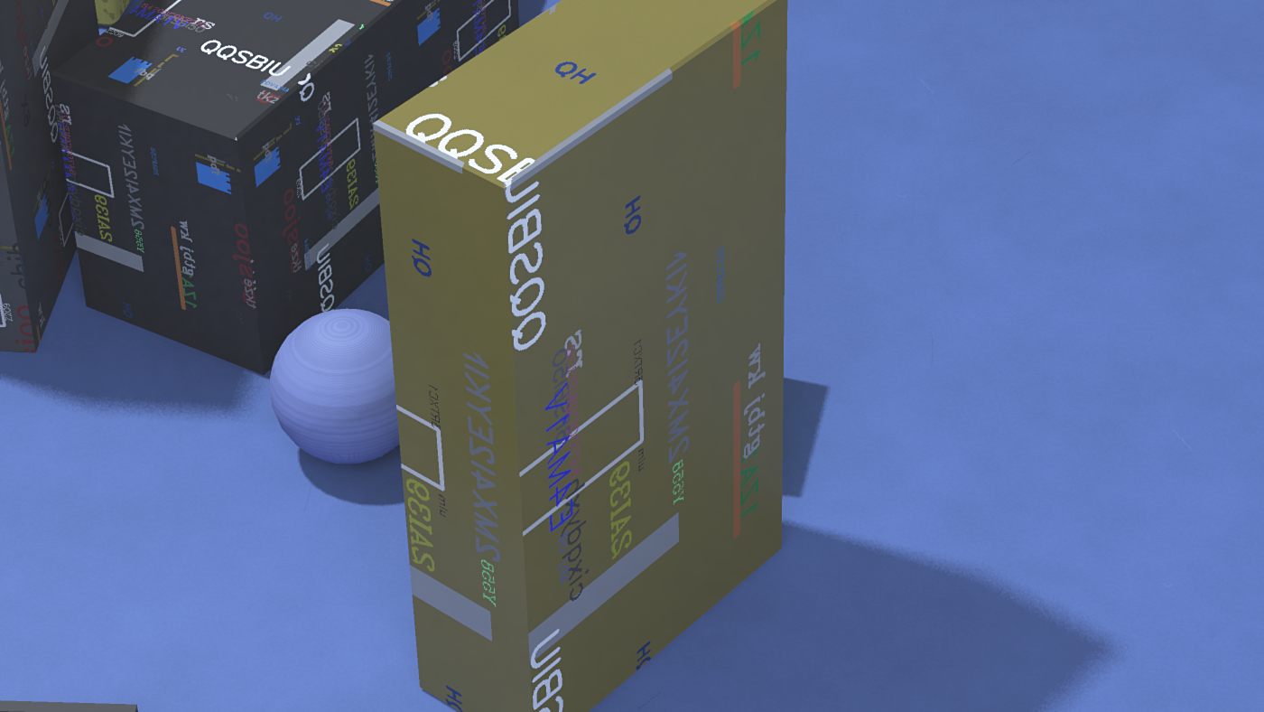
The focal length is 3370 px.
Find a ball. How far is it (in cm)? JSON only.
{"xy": [338, 387], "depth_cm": 84.6}
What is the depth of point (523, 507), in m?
0.74
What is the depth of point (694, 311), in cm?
76.3
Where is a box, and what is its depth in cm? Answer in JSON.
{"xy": [244, 155], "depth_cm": 85.7}
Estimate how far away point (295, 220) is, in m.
0.89
